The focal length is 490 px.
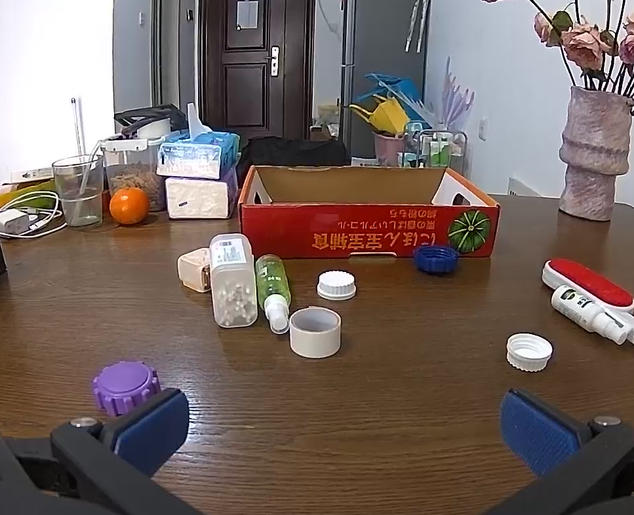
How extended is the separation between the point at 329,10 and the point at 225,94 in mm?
1350

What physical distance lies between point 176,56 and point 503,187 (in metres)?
3.231

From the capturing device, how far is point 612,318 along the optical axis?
42.5 centimetres

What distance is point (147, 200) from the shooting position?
733 millimetres

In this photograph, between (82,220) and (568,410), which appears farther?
(82,220)

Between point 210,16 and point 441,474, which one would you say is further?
point 210,16

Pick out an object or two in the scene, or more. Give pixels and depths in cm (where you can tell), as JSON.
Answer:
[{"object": "purple cap", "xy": [126, 387], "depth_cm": 33.8}, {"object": "white ring cap", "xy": [315, 331]}, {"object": "red cardboard box", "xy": [372, 228], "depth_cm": 59.2}, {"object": "pill bottle", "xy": [233, 281], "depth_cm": 43.7}, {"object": "green spray bottle", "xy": [272, 291], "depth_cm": 46.7}, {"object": "blue cap", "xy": [436, 259], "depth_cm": 55.5}]

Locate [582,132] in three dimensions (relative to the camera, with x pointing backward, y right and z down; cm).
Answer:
(-75.4, 46.4, -22.6)

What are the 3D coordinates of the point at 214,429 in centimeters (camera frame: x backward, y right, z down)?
(-32.5, -7.3, 12.0)

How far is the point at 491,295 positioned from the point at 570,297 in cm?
9.1

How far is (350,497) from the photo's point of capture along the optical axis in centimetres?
27.0

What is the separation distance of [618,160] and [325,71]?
4.335 metres

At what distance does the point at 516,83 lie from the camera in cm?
169.6

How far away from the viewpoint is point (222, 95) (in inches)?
188.02

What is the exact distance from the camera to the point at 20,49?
2497mm

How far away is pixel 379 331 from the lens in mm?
451

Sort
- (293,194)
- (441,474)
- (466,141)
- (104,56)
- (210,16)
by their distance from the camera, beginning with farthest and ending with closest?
(210,16)
(104,56)
(466,141)
(293,194)
(441,474)

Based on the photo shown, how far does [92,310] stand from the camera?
478 millimetres
